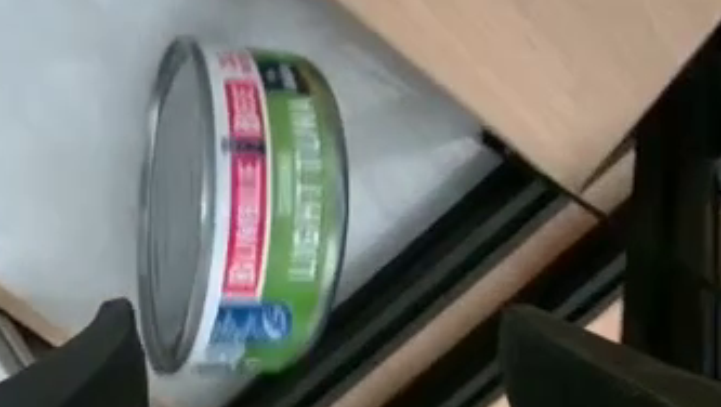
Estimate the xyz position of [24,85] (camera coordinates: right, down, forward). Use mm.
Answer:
(-97, -34, 192)

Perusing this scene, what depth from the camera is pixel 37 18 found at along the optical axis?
0.19 m

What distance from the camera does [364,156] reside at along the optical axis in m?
0.24

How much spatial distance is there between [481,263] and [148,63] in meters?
0.13

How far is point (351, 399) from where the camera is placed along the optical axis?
25.7 centimetres

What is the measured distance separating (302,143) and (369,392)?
0.425 feet

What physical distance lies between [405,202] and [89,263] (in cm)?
11.1

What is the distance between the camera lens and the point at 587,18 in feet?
0.61

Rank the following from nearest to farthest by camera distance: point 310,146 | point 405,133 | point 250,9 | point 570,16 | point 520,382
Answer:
1. point 520,382
2. point 310,146
3. point 570,16
4. point 250,9
5. point 405,133

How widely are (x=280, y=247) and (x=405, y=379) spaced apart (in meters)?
0.12

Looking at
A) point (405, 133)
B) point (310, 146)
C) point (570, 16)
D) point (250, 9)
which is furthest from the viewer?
point (405, 133)

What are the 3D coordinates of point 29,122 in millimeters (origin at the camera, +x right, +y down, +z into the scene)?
(-98, -24, 196)

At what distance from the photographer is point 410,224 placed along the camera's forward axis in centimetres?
25.8

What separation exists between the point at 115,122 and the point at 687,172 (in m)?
0.17

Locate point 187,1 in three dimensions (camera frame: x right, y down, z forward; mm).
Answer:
(-51, -59, 199)

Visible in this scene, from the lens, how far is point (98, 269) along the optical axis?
8.72 inches

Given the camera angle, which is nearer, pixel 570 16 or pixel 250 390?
pixel 570 16

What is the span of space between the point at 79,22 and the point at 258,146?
0.251 ft

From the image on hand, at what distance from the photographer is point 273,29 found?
21.2 centimetres

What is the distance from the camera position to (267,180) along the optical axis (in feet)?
0.52

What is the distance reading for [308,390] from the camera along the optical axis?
0.25 metres

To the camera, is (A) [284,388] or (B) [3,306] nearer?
(B) [3,306]

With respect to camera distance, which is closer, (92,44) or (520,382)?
(520,382)
